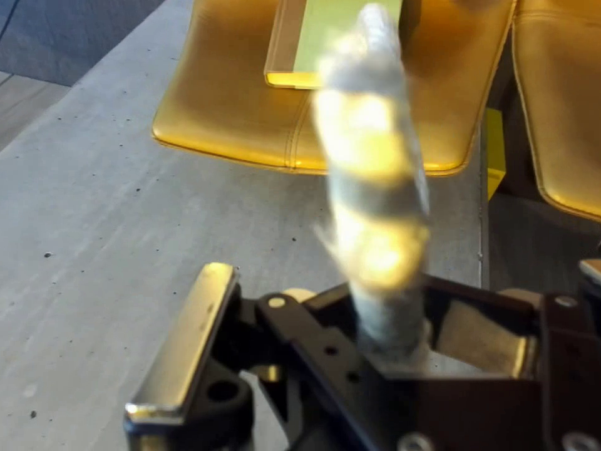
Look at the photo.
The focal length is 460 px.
estimated depth of the spot at pixel <484, 220>: 65.1 centimeters.
the spot at pixel <483, 404> distance from viewpoint: 8.7 centimeters.
the spot at pixel <24, 233> depth value: 58.9 centimeters.
camera depth of the spot at pixel <144, 96>: 78.5 centimeters.
the spot at pixel <565, 259> camera range: 139.7 centimeters.
the spot at pixel <24, 87> z-depth: 172.9 centimeters.
the spot at pixel <121, 67> z distance from camera: 83.8 centimeters.
the spot at pixel <24, 233> ↔ the spot at pixel <144, 96> distance: 31.4 centimeters.
